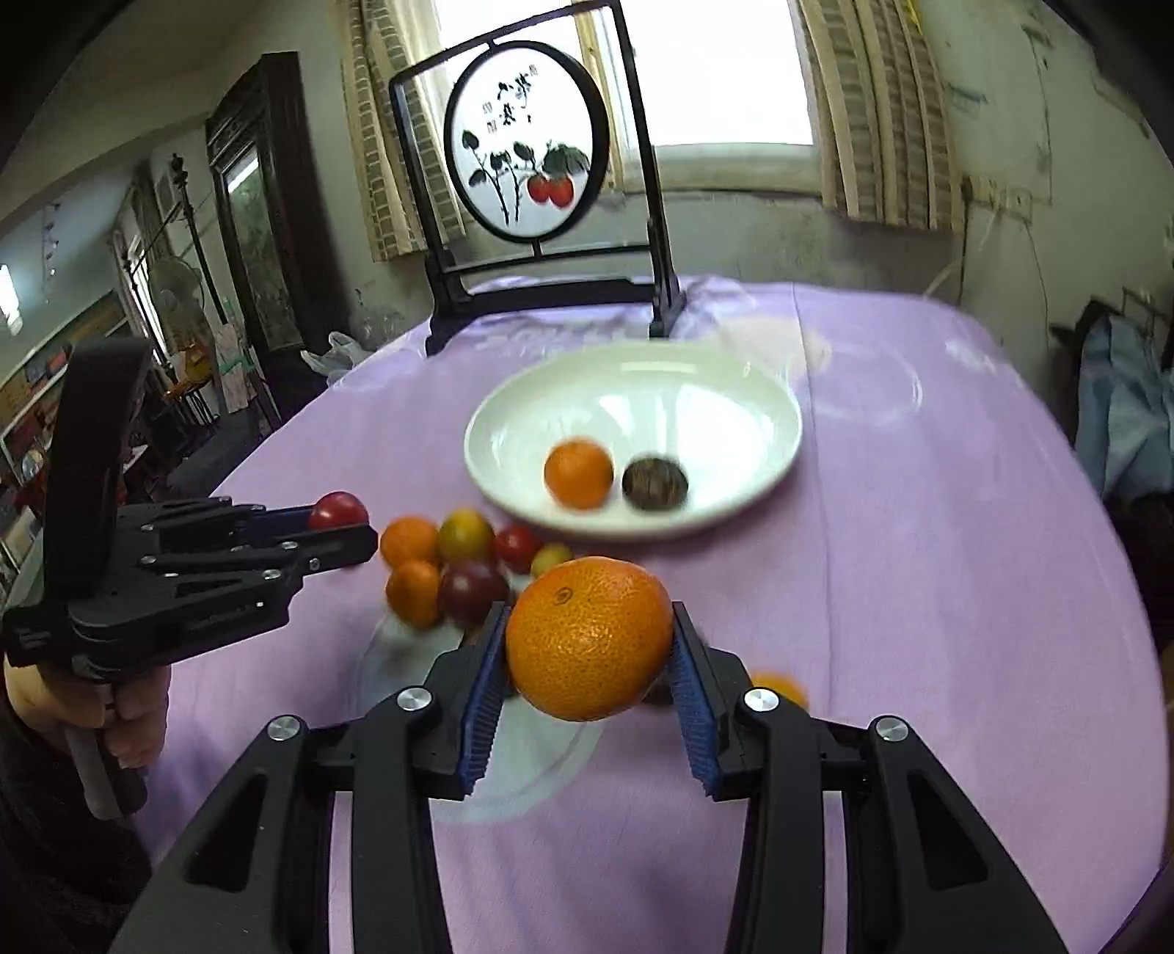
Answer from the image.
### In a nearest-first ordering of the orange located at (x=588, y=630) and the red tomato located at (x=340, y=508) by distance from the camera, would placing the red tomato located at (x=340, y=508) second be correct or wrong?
correct

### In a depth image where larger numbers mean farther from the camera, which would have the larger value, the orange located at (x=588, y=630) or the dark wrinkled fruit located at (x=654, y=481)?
the dark wrinkled fruit

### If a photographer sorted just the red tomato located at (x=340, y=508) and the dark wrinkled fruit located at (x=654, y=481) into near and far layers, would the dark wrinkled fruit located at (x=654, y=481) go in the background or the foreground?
the background

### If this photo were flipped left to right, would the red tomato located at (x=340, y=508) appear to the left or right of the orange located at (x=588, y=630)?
right

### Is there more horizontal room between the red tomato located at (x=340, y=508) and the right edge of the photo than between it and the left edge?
yes

